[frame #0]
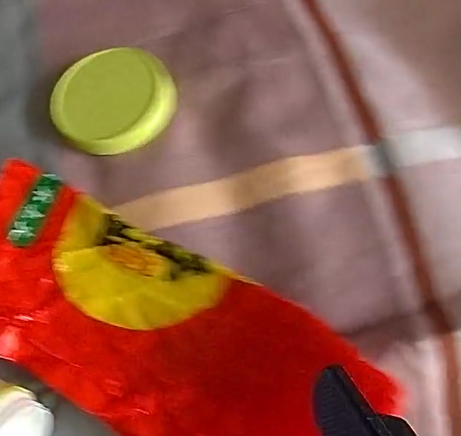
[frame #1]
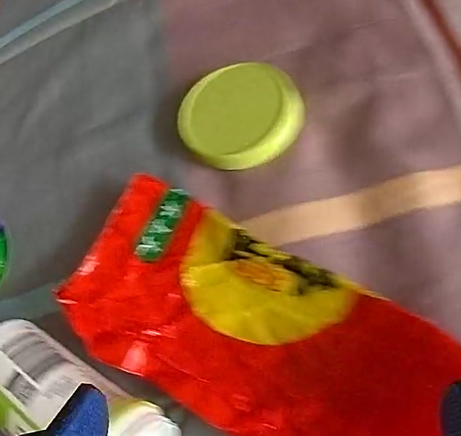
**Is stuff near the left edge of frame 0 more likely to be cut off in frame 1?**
no

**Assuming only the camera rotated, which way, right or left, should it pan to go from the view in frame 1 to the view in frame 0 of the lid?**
right

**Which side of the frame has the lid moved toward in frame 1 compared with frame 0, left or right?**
right

